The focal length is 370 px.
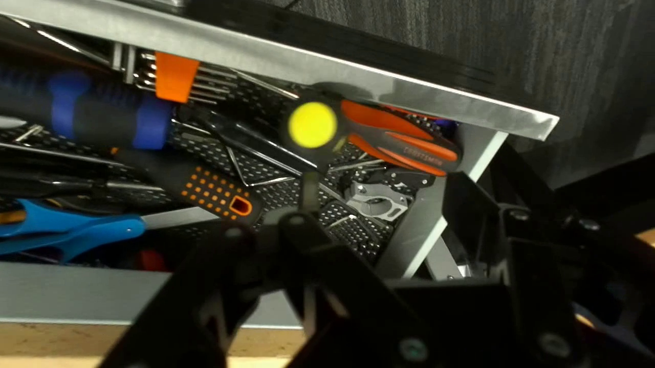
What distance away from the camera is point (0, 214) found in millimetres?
245

